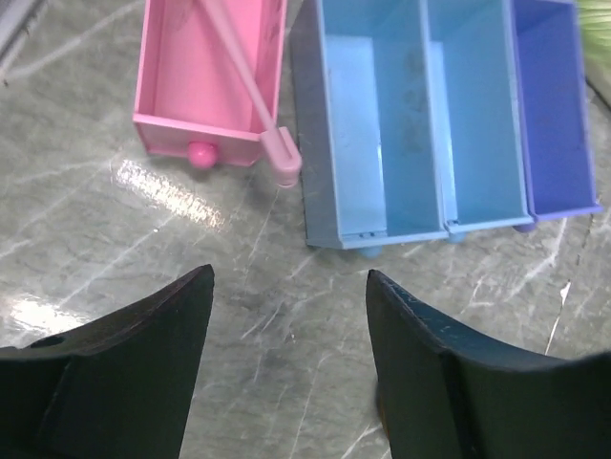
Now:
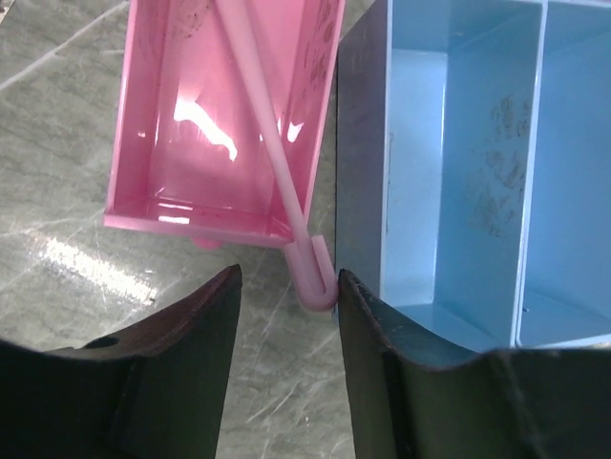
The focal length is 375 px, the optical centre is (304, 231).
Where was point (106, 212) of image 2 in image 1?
[134, 112]
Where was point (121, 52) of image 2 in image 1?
[132, 35]
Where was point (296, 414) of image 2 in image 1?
[283, 331]
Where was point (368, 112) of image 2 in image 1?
[313, 62]
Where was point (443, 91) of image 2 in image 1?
[371, 65]
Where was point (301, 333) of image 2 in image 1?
[281, 257]
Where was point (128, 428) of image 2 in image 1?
on the gripper
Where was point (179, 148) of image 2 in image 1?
[175, 107]
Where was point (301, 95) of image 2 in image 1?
[265, 58]
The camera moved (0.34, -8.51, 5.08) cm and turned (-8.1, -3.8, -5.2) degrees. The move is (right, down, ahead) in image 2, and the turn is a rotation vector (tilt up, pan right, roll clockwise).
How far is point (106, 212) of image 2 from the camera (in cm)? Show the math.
Same point in image 1: (134, 112)
Lens distortion: small
With the camera's turn undone = (134, 112) rotated by (8.1, 3.8, 5.2) degrees = (168, 40)
Disparity in y = 40 - 212 = -172 px
Pixels from centre = 40 - 231 = -191 px
Depth = (focal length * move down - pixels from centre * move ahead) / disparity = (375 * (-8.51) - (-191) * 5.08) / (-172) = (-3191.25 - (-970.28)) / (-172) = -2220.97 / (-172) = 12.9 cm
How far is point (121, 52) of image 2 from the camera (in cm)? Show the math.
Same point in image 1: (132, 35)
Lens distortion: small
With the camera's turn undone = (132, 35) rotated by (8.1, 3.8, 5.2) degrees = (169, -47)
Disparity in y = -47 - 52 = -99 px
Pixels from centre = -47 - 231 = -278 px
Depth = (focal length * move down - pixels from centre * move ahead) / disparity = (375 * (-8.51) - (-278) * 5.08) / (-99) = (-3191.25 - (-1412.24)) / (-99) = -1779.01 / (-99) = 18.0 cm
